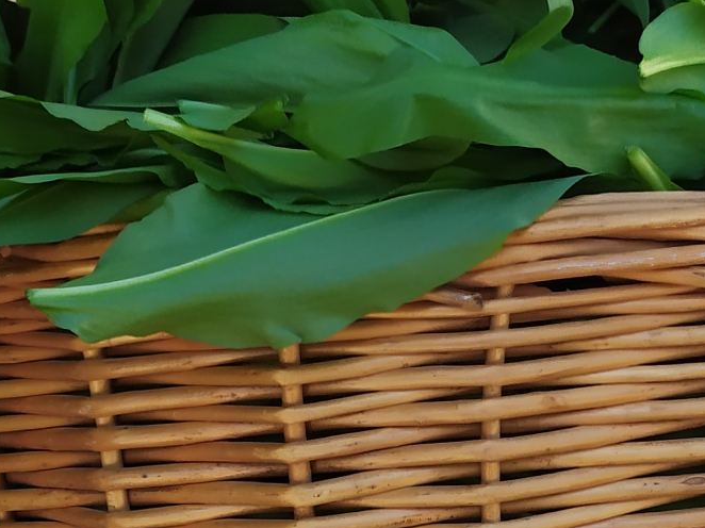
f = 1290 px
Prompt: Sanity check: how long is the green leaf at column 284, row 266 really?
[A] 63.6 cm
[B] 16.8 cm
[C] 26.1 cm
[D] 40.8 cm
Response: B

Prompt: Not the length, the width: how wide is the green leaf at column 284, row 266?
[A] 8.6 cm
[B] 18.0 cm
[C] 4.1 cm
Response: C

Prompt: Tell me the distance from the viewpoint to the green leaf at column 284, row 266.
[A] 21.0 cm
[B] 39.3 cm
Response: B

